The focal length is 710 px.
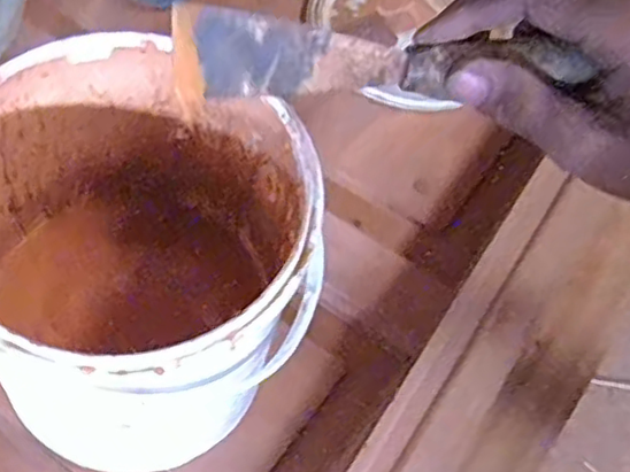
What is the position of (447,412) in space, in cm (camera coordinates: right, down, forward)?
(7.4, 10.4, 42.8)

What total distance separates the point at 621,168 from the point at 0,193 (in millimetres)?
299

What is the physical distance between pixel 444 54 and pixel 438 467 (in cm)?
23.2

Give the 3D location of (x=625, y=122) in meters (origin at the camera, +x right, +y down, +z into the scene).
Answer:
(0.110, -0.040, 0.299)

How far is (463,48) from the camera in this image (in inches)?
12.25

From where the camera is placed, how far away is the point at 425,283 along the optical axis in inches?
21.20

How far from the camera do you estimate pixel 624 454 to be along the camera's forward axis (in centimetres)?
174.5

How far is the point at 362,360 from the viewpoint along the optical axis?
50.1 centimetres

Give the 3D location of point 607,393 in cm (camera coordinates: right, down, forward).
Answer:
(66.4, 38.0, 181.0)

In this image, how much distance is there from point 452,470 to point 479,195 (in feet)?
0.69

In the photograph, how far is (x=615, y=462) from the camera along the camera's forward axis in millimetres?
1715

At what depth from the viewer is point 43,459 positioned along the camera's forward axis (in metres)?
0.41

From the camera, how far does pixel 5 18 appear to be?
0.39 m

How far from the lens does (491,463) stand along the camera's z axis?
1.469 ft

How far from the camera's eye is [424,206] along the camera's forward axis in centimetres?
56.4
